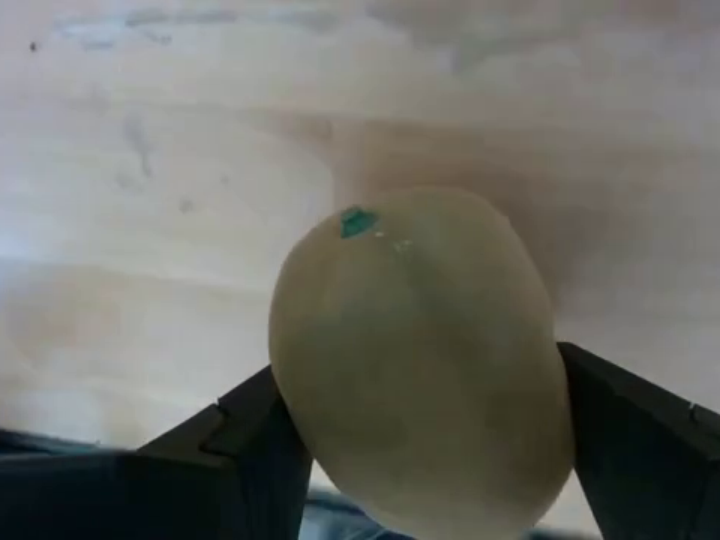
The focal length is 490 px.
From the viewpoint of this photo, the surface at 522,507 is 0.08 m away.
Taking depth into account, the surface at 480,29 and the surface at 468,513 are 0.09 m apart.
The surface at 468,513 appears at a camera distance of 0.08 m.
From where the picture was taken, the surface at 480,29 is about 0.09 m away.
Seen from the camera, the surface at 201,404 lies at a depth of 0.18 m.
Relative to the camera, the surface at 693,113 sits at a depth of 0.08 m.
The distance between the lens and the surface at 650,228 is 0.10 m.
The range from the camera to the surface at 68,191 is 0.13 m.
